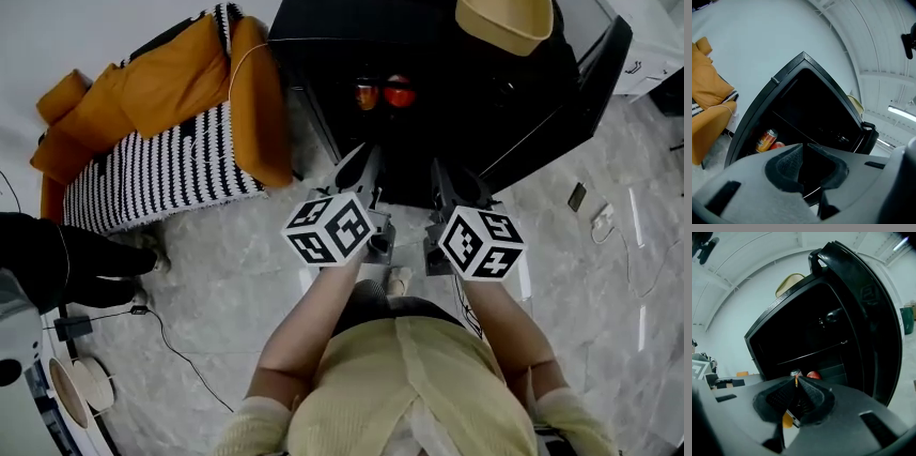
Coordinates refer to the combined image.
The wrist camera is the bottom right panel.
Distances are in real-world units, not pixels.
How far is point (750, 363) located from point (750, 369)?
0.445 ft

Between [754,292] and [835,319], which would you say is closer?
[835,319]

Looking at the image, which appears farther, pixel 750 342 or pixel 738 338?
pixel 738 338

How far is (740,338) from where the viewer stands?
2.936 feet

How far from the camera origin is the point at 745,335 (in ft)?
0.69

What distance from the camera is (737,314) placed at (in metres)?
0.86

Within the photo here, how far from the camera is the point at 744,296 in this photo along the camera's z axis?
0.84 m

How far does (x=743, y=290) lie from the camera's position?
827mm

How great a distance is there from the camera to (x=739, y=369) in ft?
3.11

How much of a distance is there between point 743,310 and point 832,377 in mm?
1663

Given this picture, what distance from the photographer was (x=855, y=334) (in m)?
0.11

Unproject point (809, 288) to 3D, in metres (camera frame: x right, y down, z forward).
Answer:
(0.013, -0.112, 0.110)

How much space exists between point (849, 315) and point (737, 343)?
61.02 inches

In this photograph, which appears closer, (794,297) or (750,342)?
(794,297)

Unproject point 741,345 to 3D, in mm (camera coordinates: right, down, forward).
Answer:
(-1153, 22, 904)

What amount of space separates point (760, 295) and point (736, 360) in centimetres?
137.4

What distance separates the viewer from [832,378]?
16.62 inches
